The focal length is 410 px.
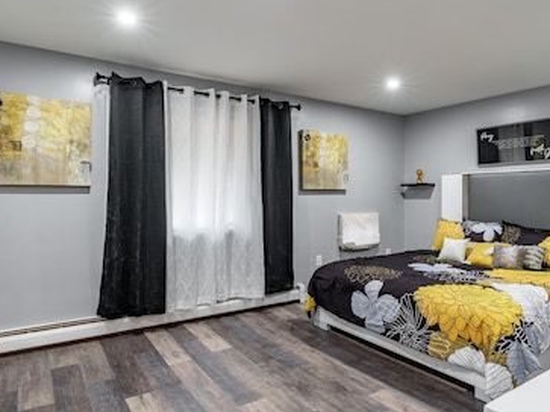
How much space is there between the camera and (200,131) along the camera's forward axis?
4.07 meters

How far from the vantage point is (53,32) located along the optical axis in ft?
10.2

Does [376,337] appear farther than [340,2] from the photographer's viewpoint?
Yes

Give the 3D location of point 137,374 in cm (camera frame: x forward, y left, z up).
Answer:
(289, 91, -114)

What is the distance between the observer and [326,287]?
11.4 feet

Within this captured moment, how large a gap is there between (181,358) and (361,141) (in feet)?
11.0

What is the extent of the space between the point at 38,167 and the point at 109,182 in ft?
1.66

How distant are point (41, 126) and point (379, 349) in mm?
3163

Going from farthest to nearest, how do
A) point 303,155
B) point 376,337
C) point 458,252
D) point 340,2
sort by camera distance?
point 303,155
point 458,252
point 376,337
point 340,2

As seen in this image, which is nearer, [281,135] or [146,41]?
[146,41]

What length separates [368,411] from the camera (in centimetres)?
226

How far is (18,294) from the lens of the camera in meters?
3.40

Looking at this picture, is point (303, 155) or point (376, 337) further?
point (303, 155)

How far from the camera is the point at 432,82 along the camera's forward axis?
13.1 ft

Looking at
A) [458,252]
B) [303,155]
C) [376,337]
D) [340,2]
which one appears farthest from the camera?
[303,155]

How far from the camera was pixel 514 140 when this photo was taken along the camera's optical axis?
419 cm

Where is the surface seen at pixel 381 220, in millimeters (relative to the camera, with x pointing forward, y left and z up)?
(5347, -1449, -192)

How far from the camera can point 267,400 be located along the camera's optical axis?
2.44 metres

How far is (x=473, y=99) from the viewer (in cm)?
460

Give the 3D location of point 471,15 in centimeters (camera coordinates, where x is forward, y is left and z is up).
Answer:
(252, -129, 124)

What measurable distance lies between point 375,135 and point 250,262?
244cm

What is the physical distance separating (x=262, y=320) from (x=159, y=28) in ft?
8.72

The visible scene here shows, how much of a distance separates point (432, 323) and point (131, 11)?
278 cm
